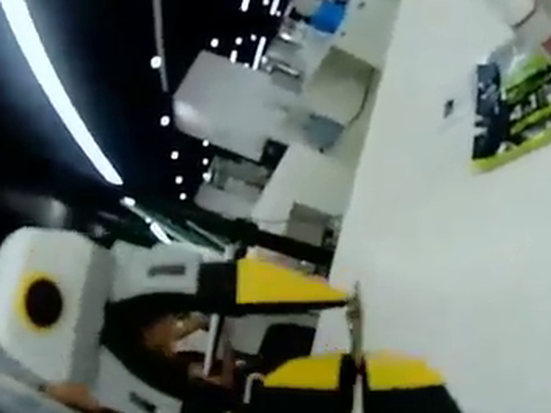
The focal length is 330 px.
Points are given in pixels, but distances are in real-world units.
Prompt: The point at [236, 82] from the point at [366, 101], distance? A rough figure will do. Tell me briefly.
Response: Around 2.0 m.

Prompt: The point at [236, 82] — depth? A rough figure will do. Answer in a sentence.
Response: That's 4.4 m.

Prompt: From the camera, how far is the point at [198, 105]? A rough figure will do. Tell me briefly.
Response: Roughly 4.4 m from the viewpoint.

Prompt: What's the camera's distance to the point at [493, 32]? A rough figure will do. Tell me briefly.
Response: 0.3 m from the camera.

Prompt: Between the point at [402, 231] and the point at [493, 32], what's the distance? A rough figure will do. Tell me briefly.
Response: Looks like 0.3 m.

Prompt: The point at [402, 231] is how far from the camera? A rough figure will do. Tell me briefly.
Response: About 0.4 m.

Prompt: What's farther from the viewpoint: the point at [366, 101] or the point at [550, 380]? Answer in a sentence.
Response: The point at [366, 101] is further.

